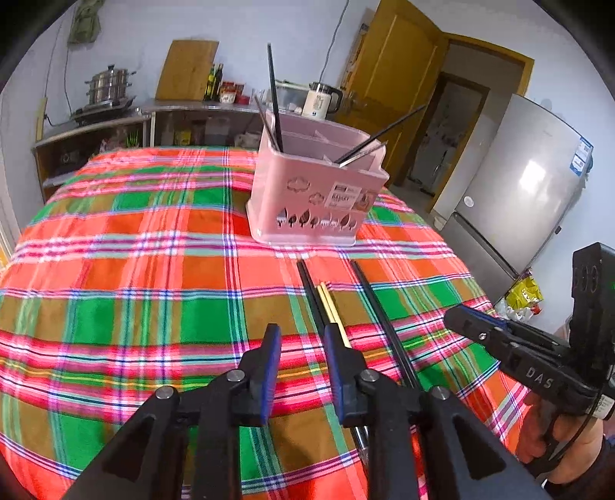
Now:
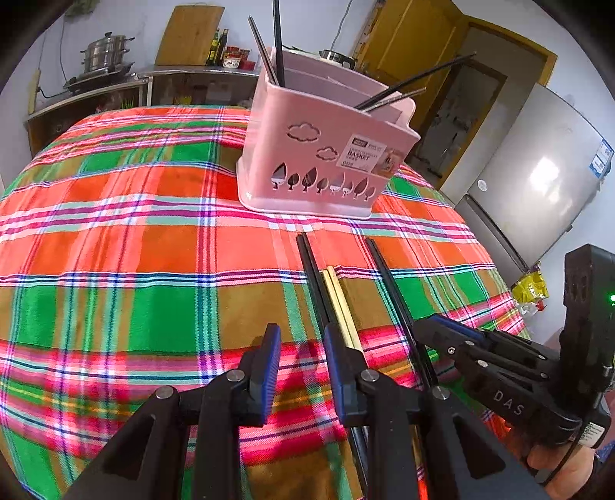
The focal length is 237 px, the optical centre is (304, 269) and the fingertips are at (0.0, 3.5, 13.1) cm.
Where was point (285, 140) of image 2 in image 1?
[285, 192]
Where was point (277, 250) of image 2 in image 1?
[283, 272]
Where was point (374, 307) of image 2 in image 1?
[357, 310]
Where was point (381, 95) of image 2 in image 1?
[360, 146]
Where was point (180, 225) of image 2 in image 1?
[211, 255]
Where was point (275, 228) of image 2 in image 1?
[281, 257]
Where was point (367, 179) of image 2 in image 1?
[349, 215]
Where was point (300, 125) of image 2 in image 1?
[295, 180]
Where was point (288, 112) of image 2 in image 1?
[286, 172]
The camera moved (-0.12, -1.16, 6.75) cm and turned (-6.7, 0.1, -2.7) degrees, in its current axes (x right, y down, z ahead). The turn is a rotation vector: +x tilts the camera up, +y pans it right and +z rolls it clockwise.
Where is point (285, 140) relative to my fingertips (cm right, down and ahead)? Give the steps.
Same point in image 1: (285, 192)
Lens distortion: too large to triangulate
Depth ≈ 16.0 cm
Right of the camera ≈ -1.5 cm
Down from the camera ≈ -9.7 cm
Offset = (right, down, depth) − fingertips = (-1.5, -9.7, 16.0) − (0.0, 3.5, 13.1) = (-1.5, -13.2, 2.9) cm
Would closing now pinch that exact spot? no
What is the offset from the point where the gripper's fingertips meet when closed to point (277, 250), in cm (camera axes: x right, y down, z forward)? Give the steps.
Same point in image 1: (283, 272)
Lens distortion: small
Without the rotation = (283, 272) rotated by (6.7, -0.1, 2.7) degrees = (283, 243)
Disparity in y = 243 − 250 = -7 px, too small to triangulate
Depth ≈ 18.0 cm
Right of the camera = (x − centre x) × depth ÷ focal length = (277 − 304) × 18.0 ÷ 237 = -2.1 cm
Down from the camera = (y − centre y) × depth ÷ focal length = (250 − 269) × 18.0 ÷ 237 = -1.4 cm
Offset = (right, down, depth) − fingertips = (-2.1, -1.4, 18.0) − (0.0, 3.5, 13.1) = (-2.1, -4.9, 4.9) cm
Would closing now pinch that exact spot? no
